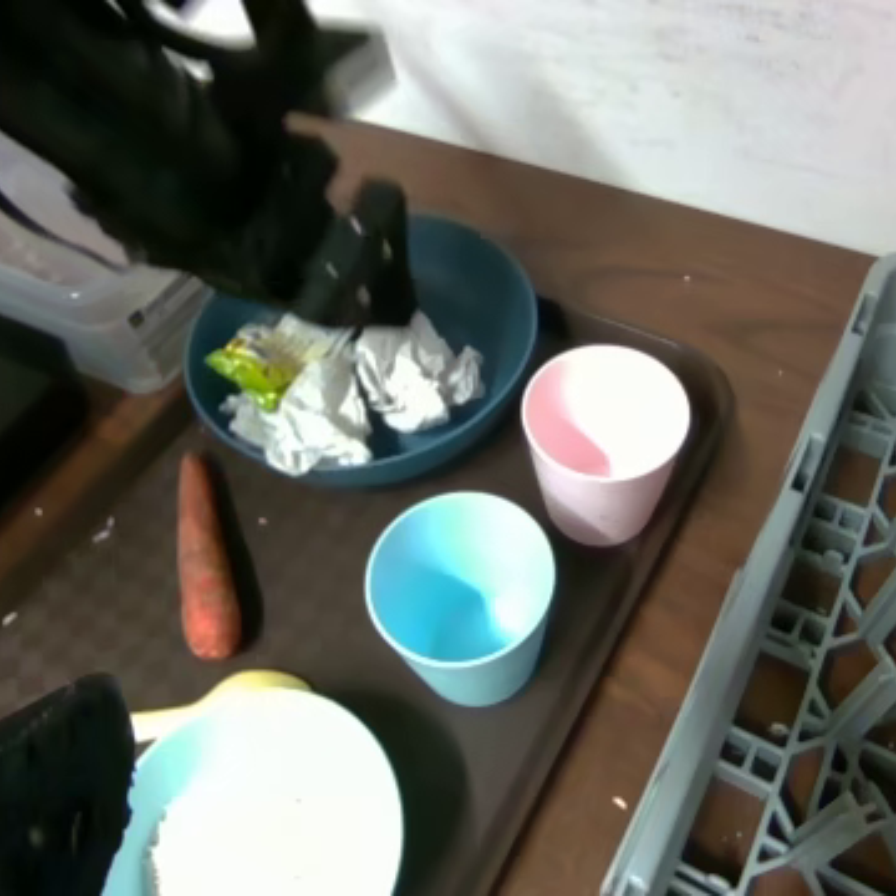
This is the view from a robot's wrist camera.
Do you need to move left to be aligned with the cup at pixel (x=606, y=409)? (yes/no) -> no
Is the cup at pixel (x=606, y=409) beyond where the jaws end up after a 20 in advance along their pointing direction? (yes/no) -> no
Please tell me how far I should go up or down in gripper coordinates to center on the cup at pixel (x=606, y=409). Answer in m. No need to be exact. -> 0.08 m down
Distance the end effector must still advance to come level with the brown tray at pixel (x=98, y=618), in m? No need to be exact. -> 0.27 m
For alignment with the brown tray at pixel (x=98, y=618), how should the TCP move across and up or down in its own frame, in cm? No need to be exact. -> 22 cm left, 18 cm down
